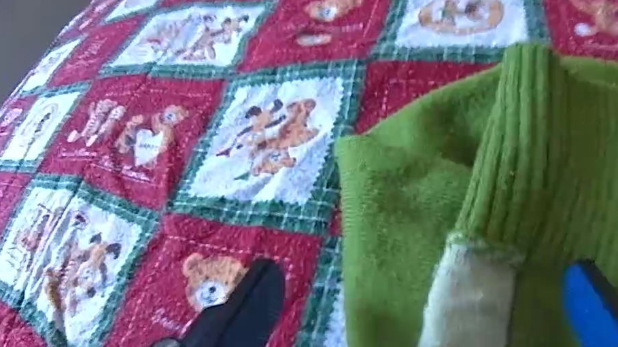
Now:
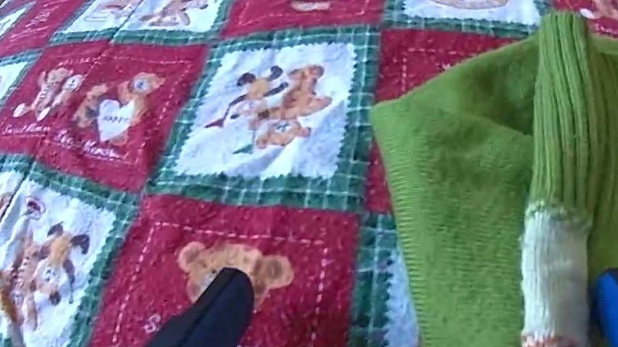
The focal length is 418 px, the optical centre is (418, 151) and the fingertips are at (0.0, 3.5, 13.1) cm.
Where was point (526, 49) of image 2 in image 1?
[491, 81]
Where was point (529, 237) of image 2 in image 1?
[442, 268]
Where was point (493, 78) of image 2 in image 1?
[454, 111]
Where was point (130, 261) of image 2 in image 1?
[148, 266]
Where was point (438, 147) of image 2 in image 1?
[380, 181]
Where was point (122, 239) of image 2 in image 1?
[144, 248]
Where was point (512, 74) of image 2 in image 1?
[474, 106]
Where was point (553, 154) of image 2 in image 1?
[484, 190]
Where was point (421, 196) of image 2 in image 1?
[359, 225]
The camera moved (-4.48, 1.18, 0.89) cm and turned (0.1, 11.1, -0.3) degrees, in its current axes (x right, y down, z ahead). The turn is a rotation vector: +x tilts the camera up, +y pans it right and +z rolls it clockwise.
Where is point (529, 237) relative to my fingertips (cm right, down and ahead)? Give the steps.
In image 1: (442, 268)
Lens distortion: small
With the camera's turn undone = (442, 268) rotated by (-0.1, -11.1, 0.3) degrees = (360, 270)
Parallax in x = 360 - 529 = -169 px
Pixels from centre = 360 - 418 = -58 px
Depth = (focal length · move right - pixels from centre · move ahead) / parallax = (418 · (-4.48) - (-58) · 0.89) / (-169) = (-1872.64 - (-51.62)) / (-169) = -1821.02 / (-169) = 10.8 cm
Right of the camera ≈ 3.0 cm
Down from the camera ≈ 2.3 cm
Offset = (right, down, depth) - fingertips = (3.0, 2.3, 10.8) - (0.0, 3.5, 13.1) = (3.0, -1.2, -2.3) cm
If I closed now, would that point be between the fingertips? maybe
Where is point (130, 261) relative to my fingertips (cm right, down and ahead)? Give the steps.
In image 1: (148, 266)
Lens distortion: too large to triangulate
Depth by eye ≈ 11.3 cm
Right of the camera ≈ -9.7 cm
Down from the camera ≈ 3.7 cm
Offset = (right, down, depth) - fingertips = (-9.7, 3.7, 11.3) - (0.0, 3.5, 13.1) = (-9.7, 0.2, -1.8) cm
If I closed now, would that point be between the fingertips? no
